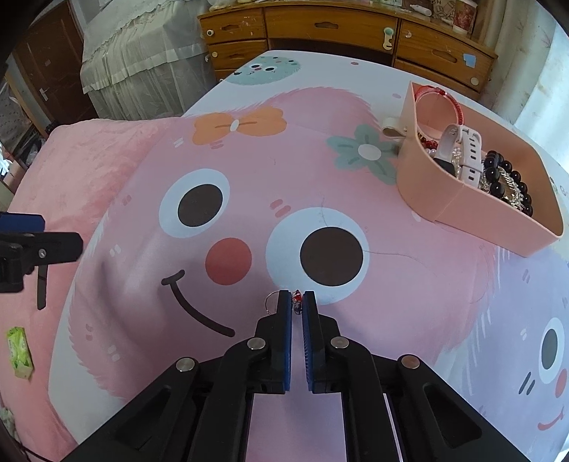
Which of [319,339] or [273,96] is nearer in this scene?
[319,339]

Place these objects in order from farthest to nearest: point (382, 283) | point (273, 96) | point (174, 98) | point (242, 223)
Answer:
point (174, 98) → point (273, 96) → point (242, 223) → point (382, 283)

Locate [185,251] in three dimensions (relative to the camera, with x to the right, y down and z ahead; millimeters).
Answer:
(-75, 14, 161)

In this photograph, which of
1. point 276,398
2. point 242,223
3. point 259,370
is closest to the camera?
point 259,370

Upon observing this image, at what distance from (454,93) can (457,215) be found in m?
0.283

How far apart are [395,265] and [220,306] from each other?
0.118 m

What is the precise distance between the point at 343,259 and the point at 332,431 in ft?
0.371

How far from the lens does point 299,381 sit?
4.41 inches

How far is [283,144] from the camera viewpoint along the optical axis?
0.198 meters

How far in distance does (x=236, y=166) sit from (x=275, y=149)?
37 millimetres

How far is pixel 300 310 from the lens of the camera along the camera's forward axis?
5.09 inches

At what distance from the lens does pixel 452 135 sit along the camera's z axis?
0.469ft

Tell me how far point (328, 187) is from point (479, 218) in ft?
0.396

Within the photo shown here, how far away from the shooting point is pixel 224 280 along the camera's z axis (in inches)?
5.79

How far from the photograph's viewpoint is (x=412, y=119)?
140mm

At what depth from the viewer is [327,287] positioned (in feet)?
0.450

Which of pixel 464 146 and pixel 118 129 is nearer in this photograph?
pixel 464 146

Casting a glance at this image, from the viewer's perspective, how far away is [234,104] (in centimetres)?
24.4

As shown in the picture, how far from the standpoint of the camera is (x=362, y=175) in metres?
0.173

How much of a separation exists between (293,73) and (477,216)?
0.291 meters

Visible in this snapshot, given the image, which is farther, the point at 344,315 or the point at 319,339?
the point at 344,315

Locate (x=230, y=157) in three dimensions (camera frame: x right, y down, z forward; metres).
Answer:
(-0.050, -0.068, 0.199)

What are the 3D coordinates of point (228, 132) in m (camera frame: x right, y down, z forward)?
(-0.058, -0.103, 0.218)
